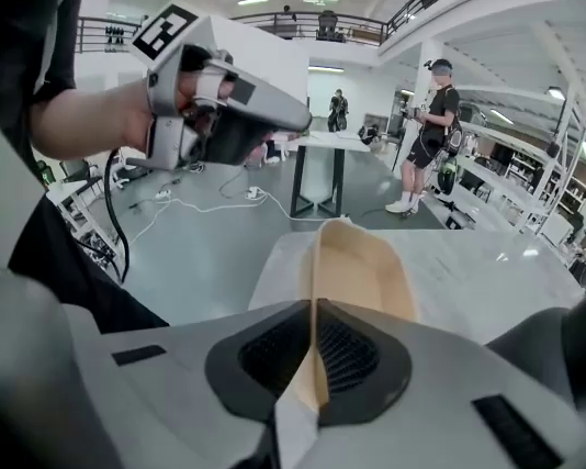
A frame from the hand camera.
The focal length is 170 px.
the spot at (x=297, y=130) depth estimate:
0.14m
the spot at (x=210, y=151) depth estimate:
0.17m
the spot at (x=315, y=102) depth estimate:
4.01m
